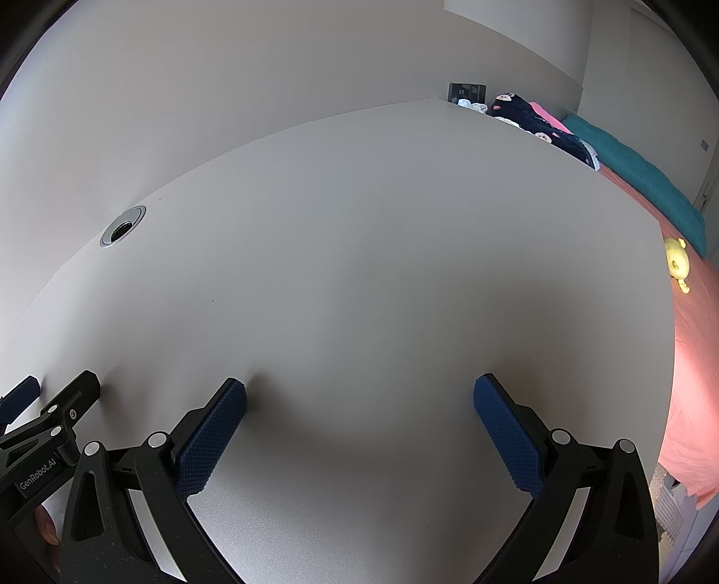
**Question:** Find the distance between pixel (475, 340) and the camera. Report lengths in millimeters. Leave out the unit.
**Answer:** 119

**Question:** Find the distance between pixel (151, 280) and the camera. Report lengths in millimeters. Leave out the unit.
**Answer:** 147

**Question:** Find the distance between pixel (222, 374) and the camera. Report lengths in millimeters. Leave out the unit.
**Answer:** 110

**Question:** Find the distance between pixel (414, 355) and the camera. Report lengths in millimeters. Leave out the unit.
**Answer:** 116

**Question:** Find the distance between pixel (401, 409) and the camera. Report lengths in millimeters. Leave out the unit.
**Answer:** 102

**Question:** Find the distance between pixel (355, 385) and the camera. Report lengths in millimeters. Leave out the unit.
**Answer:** 108

